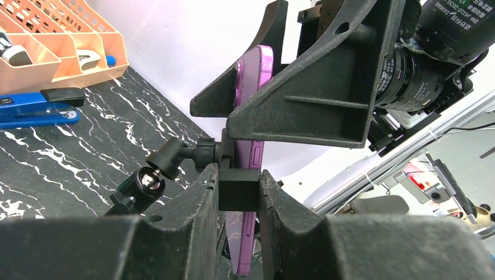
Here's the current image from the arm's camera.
<question>Reading across the image the way English is read, which one comes earlier, the phone or the blue stapler?
Options: the blue stapler | the phone</question>
<answer>the blue stapler</answer>
<question>If the blue stapler and the phone were towed in a line straight toward the camera, would the blue stapler be in front?
Options: no | yes</question>
<answer>no</answer>
<question>Seen from the camera, does reaching the phone from its right put the hand between the blue stapler and the phone?
Options: no | yes</question>
<answer>no</answer>
<question>If the true camera distance of the blue stapler were mistakenly recorded as the distance of the phone, would the recorded value for the phone be too low or too high?
Options: too high | too low</question>
<answer>too high</answer>
